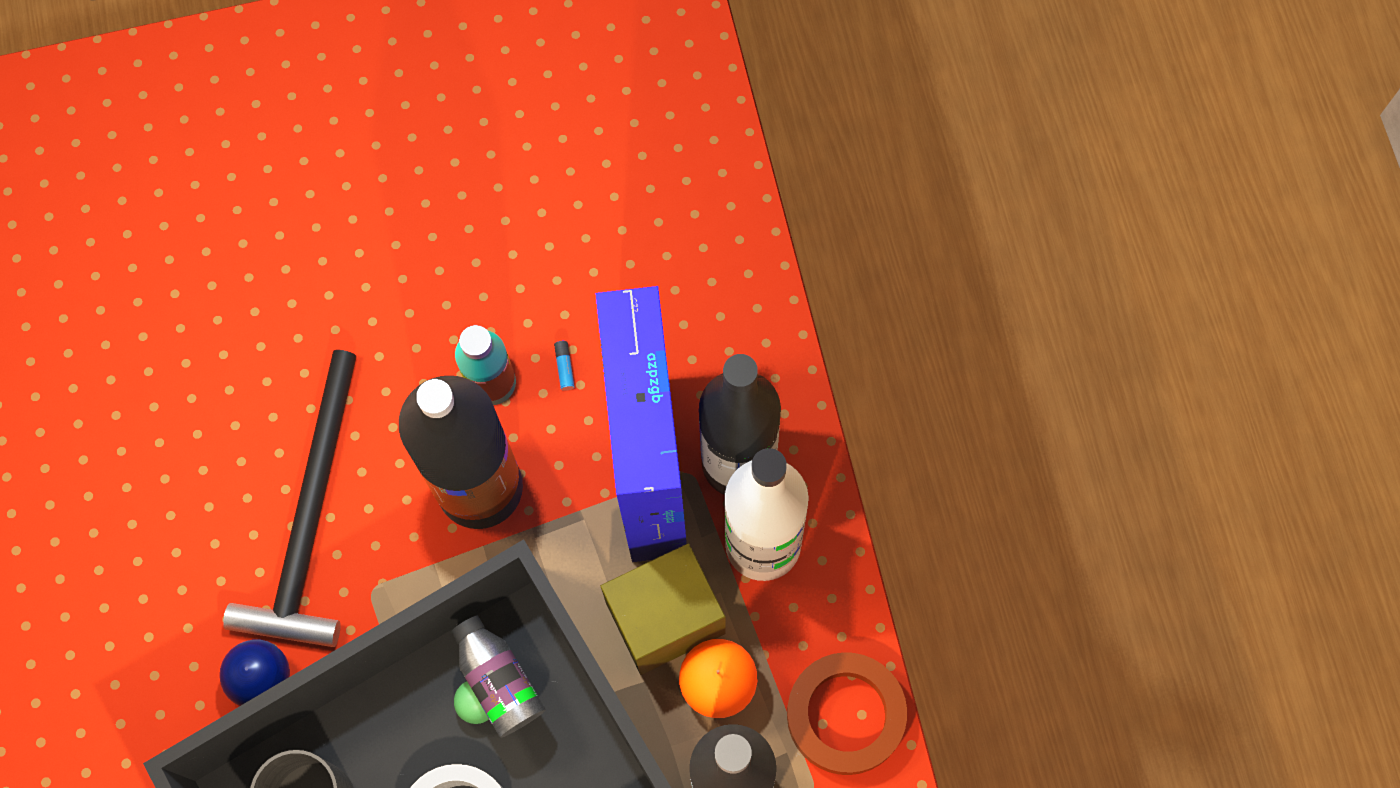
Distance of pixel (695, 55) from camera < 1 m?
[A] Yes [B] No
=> B
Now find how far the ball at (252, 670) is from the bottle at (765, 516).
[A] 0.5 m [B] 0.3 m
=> A
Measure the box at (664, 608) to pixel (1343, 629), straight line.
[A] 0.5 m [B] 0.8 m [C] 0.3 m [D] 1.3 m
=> D
